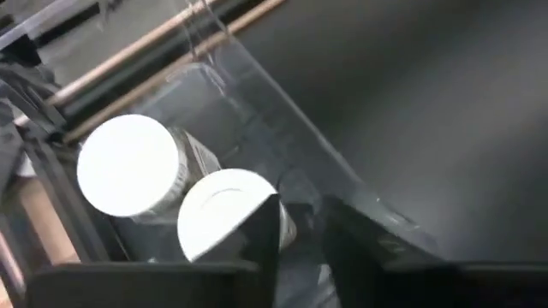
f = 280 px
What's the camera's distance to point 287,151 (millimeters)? 231
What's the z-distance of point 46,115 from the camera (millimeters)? 226
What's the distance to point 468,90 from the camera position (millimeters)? 233
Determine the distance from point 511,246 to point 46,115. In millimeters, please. 380
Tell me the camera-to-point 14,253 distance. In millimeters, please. 212
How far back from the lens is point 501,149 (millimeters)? 221
